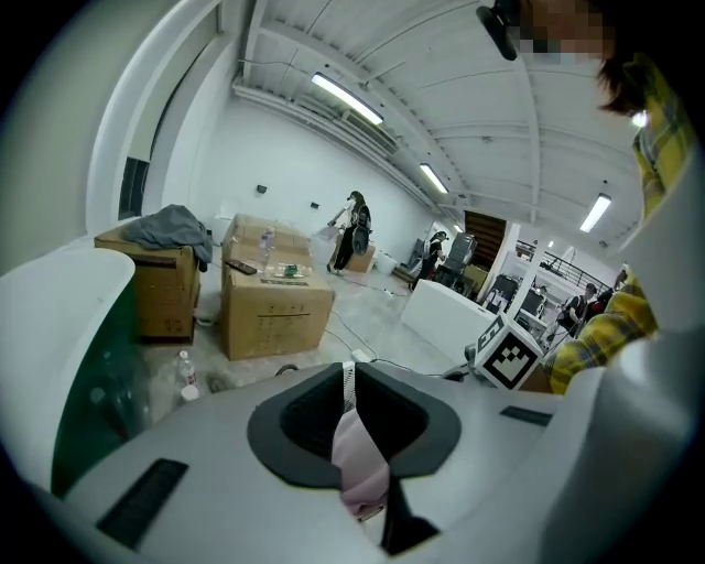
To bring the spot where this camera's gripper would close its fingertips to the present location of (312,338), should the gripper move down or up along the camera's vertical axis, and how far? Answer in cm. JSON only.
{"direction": "down", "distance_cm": 27.8}

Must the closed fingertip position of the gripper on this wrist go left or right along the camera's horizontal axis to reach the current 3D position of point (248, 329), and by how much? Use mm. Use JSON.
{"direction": "left", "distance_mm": 467}

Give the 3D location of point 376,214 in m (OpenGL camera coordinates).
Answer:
(0.737, 1.808, -4.032)

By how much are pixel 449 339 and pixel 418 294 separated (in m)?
0.623

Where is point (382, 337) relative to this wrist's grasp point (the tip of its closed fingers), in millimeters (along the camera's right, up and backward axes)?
(322, -443, -1384)

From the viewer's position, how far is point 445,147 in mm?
2198

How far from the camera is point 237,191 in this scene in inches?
91.62

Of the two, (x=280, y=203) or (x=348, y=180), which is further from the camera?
(x=348, y=180)

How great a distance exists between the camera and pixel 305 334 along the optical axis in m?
0.925

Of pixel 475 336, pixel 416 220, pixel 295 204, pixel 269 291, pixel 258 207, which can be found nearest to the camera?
pixel 269 291

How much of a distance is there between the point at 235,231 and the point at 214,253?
1.473 metres

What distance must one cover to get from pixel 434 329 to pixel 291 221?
2995mm

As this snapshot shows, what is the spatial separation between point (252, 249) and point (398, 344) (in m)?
1.417

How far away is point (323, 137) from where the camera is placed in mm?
2580

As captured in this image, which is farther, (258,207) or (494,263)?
(494,263)

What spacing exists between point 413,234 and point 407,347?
457.8 centimetres

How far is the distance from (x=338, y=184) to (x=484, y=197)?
11.571 ft

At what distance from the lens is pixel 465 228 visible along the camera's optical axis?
4.340 metres

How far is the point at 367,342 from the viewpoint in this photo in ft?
4.420

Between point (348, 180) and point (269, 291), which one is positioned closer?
point (269, 291)

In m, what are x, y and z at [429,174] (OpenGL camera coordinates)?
(1.691, 2.286, -2.870)

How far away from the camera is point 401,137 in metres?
2.438

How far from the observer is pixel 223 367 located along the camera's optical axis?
656 mm

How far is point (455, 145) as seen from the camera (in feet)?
6.648

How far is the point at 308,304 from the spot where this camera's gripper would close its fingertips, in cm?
76.2

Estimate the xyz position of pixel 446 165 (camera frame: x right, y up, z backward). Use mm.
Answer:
(1931, 2319, -2541)

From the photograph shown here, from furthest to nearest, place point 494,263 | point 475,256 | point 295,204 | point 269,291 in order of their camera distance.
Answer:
point 475,256, point 494,263, point 295,204, point 269,291
